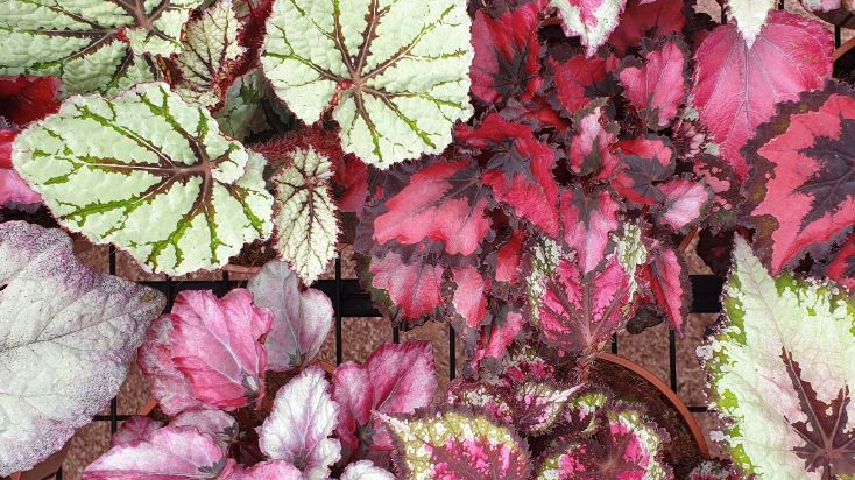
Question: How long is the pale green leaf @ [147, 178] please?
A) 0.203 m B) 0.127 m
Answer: B

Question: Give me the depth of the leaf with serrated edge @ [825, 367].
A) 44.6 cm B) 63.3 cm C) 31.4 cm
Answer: B

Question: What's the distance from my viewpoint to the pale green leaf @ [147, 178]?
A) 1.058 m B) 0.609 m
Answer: B

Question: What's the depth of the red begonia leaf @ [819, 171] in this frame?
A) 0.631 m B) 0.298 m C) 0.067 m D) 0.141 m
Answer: A

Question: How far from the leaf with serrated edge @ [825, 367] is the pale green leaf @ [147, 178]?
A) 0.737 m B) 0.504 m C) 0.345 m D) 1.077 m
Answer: C

